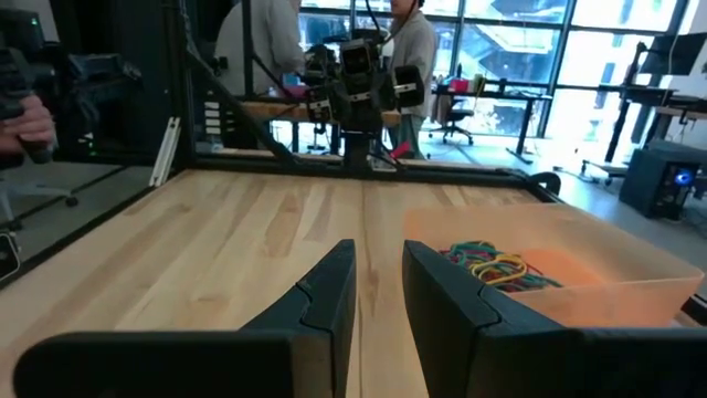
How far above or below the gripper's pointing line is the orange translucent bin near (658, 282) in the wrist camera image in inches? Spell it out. Down by five inches
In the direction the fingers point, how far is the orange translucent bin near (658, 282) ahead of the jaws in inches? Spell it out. Seven inches
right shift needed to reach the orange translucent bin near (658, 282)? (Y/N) Y
